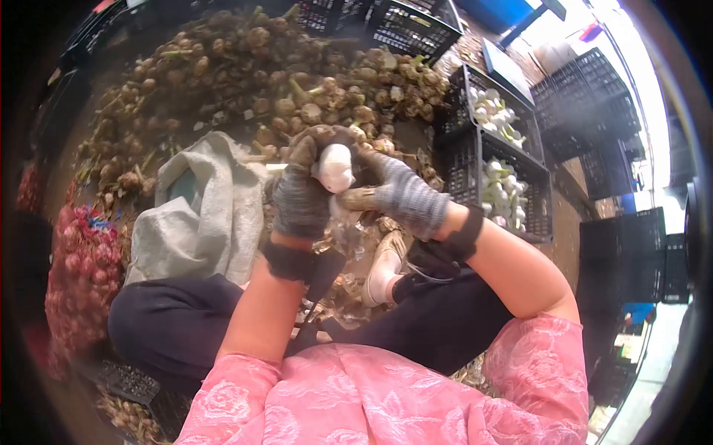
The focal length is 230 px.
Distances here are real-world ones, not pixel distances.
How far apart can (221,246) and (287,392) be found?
1.209 ft

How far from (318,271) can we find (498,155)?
70.9 centimetres

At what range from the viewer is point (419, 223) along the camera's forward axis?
9.07 inches

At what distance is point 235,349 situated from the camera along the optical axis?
0.761ft

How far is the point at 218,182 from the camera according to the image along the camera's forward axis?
0.451m

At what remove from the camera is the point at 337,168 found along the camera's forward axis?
22.6 centimetres

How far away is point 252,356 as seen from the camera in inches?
9.21

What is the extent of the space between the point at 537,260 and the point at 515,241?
4.0cm

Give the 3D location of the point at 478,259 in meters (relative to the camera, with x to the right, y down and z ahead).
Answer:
(0.134, 0.026, 0.222)

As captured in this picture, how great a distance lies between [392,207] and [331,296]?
43.6cm

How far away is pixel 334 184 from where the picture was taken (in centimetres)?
23.7

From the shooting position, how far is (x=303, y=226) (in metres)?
0.247

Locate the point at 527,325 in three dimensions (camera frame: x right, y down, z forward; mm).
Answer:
(213, 112, 206)

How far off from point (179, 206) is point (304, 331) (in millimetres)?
425

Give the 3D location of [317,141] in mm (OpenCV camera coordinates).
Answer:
(-38, -95, 220)

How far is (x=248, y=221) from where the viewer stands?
0.483 metres

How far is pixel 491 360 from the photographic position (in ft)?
0.904
